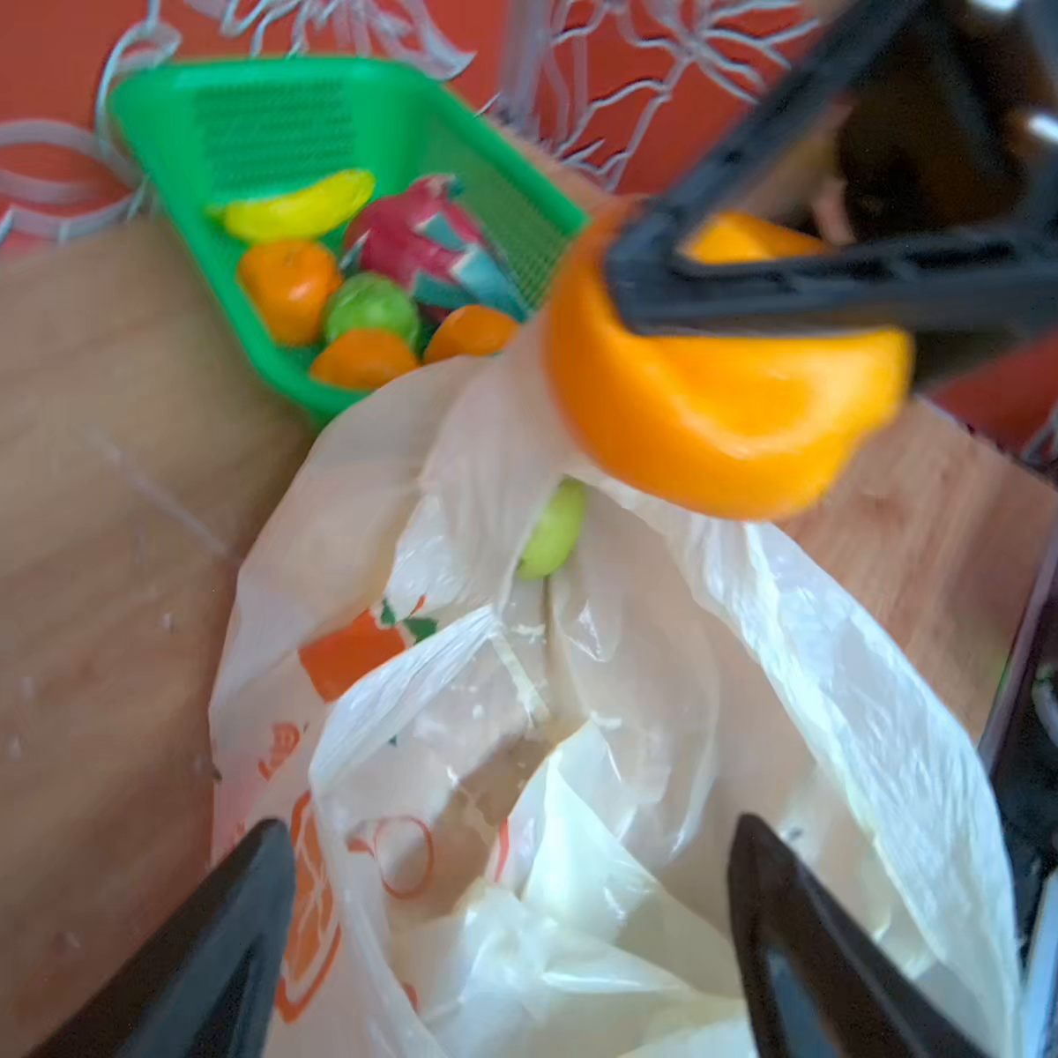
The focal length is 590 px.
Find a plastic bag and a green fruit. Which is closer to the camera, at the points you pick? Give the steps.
Plastic bag: at (508, 747), depth ≈ 31.5 cm
Green fruit: at (367, 306), depth ≈ 39.0 cm
Depths: 31.5 < 39.0
Answer: plastic bag
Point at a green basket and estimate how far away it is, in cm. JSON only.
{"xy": [238, 126], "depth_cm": 50.5}
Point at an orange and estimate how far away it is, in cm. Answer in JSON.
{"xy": [291, 277], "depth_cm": 41.4}
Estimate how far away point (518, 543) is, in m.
0.192
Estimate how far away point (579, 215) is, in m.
0.443
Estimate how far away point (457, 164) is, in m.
0.526
